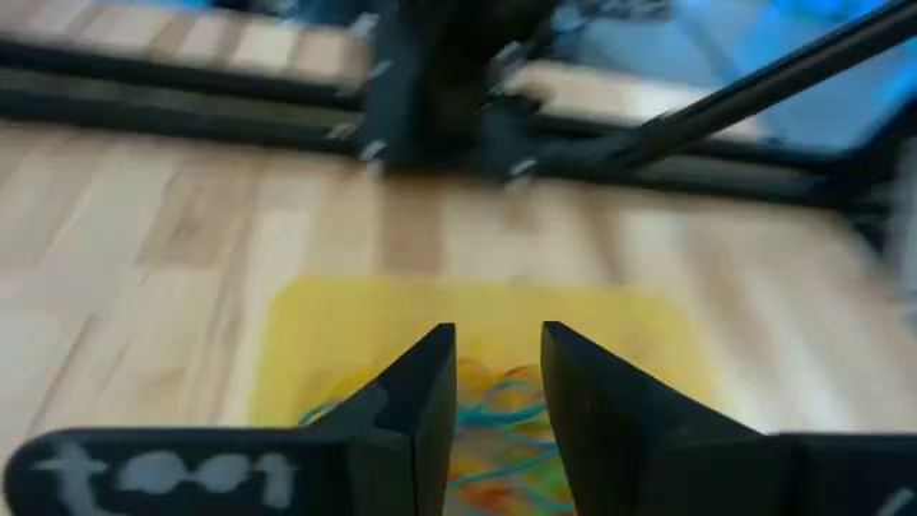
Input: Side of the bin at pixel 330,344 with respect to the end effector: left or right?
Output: left
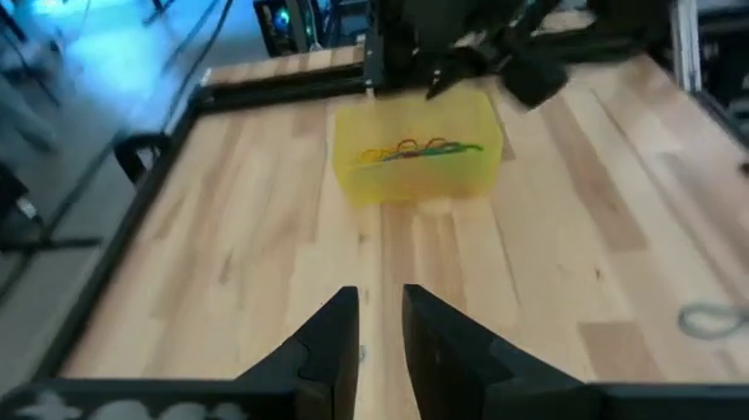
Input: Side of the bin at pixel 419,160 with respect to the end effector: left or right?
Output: right
